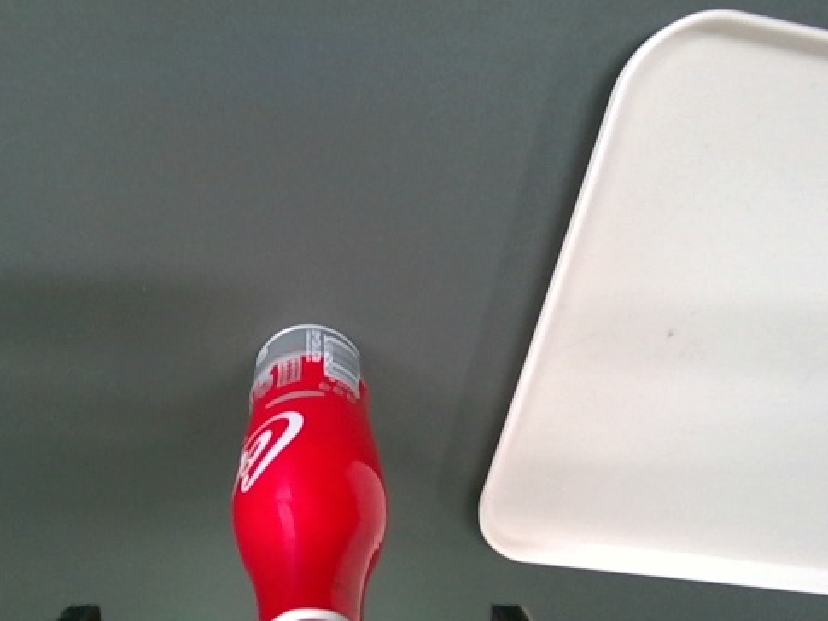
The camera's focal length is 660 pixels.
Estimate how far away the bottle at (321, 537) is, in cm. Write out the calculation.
True span ≈ 4.5 cm
Opposite edges: (236, 537), (383, 537)
Span in the image = 383 - 236 = 147 px
Depth = focal length · true span / span in the image = 660 · 4.5 / 147 = 20.2 cm
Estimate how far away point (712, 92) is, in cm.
26.8
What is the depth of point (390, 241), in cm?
28.9
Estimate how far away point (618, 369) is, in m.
0.321
